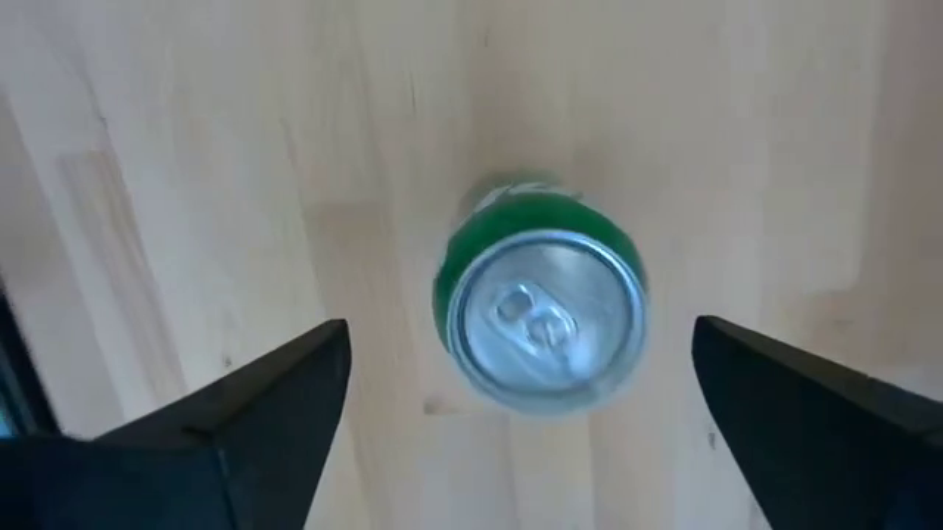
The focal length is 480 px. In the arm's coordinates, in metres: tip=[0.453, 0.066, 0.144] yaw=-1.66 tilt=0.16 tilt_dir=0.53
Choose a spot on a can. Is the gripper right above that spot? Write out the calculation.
Can: pixel (544, 318)
Going straight down, the gripper lands at: (520, 316)
Error right in the picture ≈ 0.006 m
Error up in the picture ≈ 0.000 m
Picture right, in the arm's axes = (cos(yaw), sin(yaw)) = (cos(-1.66), sin(-1.66)) = (-0.089, -0.996)
Picture up, in the arm's axes = (-sin(yaw), cos(yaw)) = (0.996, -0.089)
Move = error right × picture right + error up × picture up = 0.006 × (-0.089, -0.996) + 0.000 × (0.996, -0.089) = (-0.001, -0.006) m
New position = tip + move = (0.453, 0.066) + (-0.001, -0.006) = (0.452, 0.060) m
Distance to move = √((-0.001)² + (-0.006)²) = 0.006 m
Lined up (within 0.02 m)? 0.006 < 0.02, so yes
